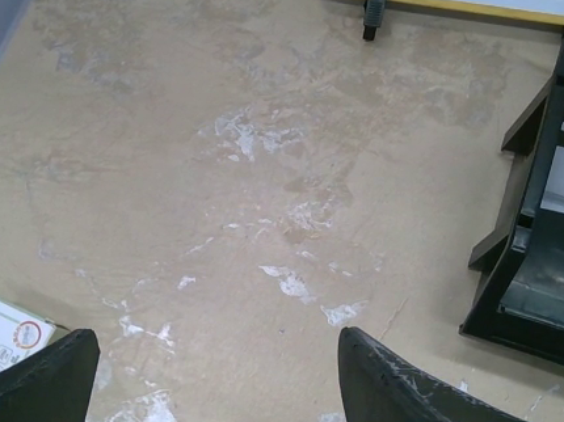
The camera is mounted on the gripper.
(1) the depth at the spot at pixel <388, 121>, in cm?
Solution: The camera is 38.7 centimeters from the spot at pixel <388, 121>.
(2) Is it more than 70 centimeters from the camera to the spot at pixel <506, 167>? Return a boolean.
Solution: False
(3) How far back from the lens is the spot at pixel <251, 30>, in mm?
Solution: The depth is 421 millimeters.
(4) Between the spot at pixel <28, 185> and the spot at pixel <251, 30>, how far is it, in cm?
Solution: Roughly 21.3 centimeters in a straight line.
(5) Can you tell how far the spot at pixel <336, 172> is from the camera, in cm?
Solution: Its depth is about 37.4 centimeters.
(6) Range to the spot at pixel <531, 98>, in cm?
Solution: It's roughly 39.0 centimeters from the lens.
